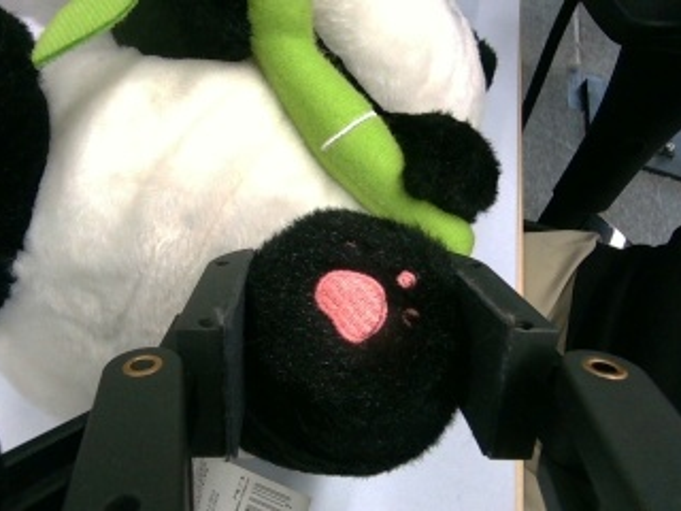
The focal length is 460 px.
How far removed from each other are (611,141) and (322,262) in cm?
47.2

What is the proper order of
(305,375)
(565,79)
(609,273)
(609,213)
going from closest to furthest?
(305,375) → (609,273) → (609,213) → (565,79)

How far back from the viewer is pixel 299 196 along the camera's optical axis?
99 millimetres

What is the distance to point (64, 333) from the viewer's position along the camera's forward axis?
0.110 m

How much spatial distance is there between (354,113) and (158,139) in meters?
0.045

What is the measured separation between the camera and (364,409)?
69 mm

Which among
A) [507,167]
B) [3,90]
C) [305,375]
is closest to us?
[305,375]

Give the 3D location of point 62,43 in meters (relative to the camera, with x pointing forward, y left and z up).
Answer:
(0.108, 0.069, 0.053)

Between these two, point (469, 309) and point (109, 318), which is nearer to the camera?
point (469, 309)

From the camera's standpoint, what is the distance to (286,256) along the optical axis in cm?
7.8

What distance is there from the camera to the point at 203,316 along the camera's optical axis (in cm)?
6.7

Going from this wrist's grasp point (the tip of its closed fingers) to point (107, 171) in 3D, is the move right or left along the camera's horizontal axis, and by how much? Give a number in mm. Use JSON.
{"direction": "left", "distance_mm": 52}

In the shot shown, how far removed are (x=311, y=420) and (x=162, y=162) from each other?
63 millimetres

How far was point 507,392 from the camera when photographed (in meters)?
0.072

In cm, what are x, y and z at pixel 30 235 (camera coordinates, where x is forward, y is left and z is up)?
(11.4, 8.1, 0.5)

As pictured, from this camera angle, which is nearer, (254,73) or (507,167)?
(254,73)

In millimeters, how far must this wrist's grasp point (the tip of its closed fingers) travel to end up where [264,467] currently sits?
98

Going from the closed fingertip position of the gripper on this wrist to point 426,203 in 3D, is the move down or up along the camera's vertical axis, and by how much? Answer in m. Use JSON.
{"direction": "up", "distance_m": 0.019}

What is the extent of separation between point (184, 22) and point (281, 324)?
0.094 metres

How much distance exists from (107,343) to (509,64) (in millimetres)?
304

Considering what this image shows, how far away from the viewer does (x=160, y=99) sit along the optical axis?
0.107 meters

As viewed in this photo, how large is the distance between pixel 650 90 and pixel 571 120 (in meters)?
1.065

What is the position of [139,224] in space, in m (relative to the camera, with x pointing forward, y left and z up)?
(0.101, 0.046, 0.007)

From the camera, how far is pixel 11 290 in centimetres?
11.9

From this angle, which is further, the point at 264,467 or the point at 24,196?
the point at 264,467

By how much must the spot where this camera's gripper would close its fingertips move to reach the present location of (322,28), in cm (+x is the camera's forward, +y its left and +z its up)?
(3.0, 0.6, 7.9)

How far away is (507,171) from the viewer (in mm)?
270
